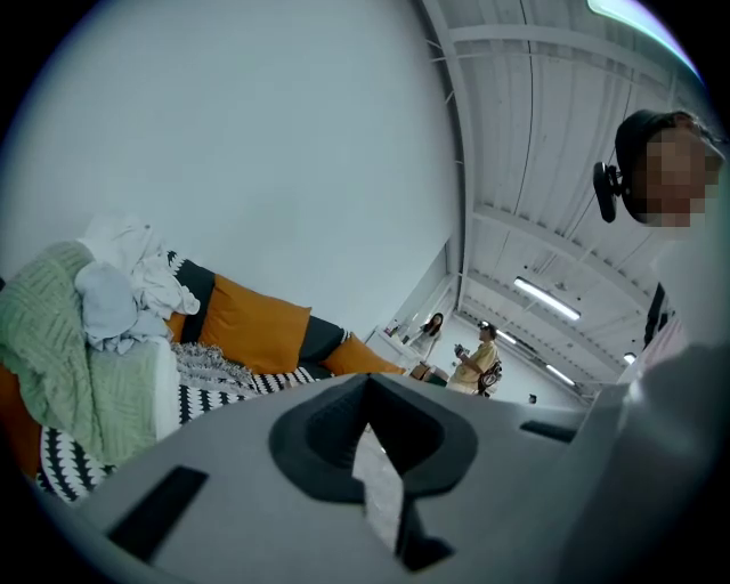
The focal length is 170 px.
Q: What's the depth of point (394, 277) in this frame?
A: 144.2 cm
Q: Of point (373, 154) and point (339, 317), is the latter farther from the camera? Answer yes or no.
A: yes
Q: Where along the depth axis is point (436, 170), counting from the camera?
A: 112.1 cm
